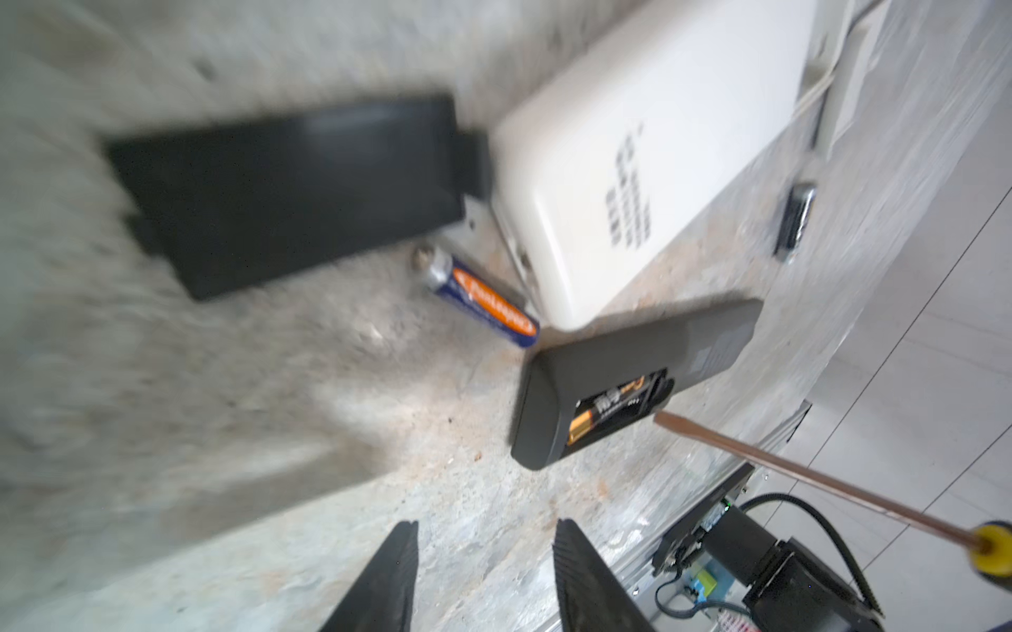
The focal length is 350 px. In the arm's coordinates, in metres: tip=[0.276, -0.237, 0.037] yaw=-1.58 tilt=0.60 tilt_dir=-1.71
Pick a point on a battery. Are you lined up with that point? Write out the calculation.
Battery: at (440, 270)
Going straight down, the gripper lands at: (434, 461)
Gap right in the image ≈ 0.001 m
Gap up in the image ≈ 0.064 m
Image right, in the arm's axes = (cos(yaw), sin(yaw)) = (cos(-1.58), sin(-1.58)) = (-0.009, -1.000)
Image up, in the arm's axes = (-sin(yaw), cos(yaw)) = (1.000, -0.009)
Move = gap right × image right + gap up × image up = 0.001 × (-0.009, -1.000) + 0.064 × (1.000, -0.009) = (0.064, -0.002) m
New position = tip + move = (0.276, -0.237) + (0.064, -0.002) = (0.340, -0.239) m
Distance to move = √(0.064² + (-0.002)²) = 0.064 m
Lined up (within 0.02 m)? 0.064 ≥ 0.02, so no
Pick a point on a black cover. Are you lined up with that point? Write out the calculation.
Black cover: at (261, 198)
Going straight down, the gripper lands at: (434, 461)
Gap right in the image ≈ -0.027 m
Gap up in the image ≈ 0.080 m
Image right, in the arm's axes = (cos(yaw), sin(yaw)) = (cos(-1.58), sin(-1.58)) = (-0.009, -1.000)
Image up, in the arm's axes = (-sin(yaw), cos(yaw)) = (1.000, -0.009)
Move = gap right × image right + gap up × image up = -0.027 × (-0.009, -1.000) + 0.080 × (1.000, -0.009) = (0.080, 0.026) m
New position = tip + move = (0.276, -0.237) + (0.080, 0.026) = (0.356, -0.211) m
Distance to move = √(0.080² + 0.026²) = 0.084 m
Lined up (within 0.02 m)? 0.084 ≥ 0.02, so no
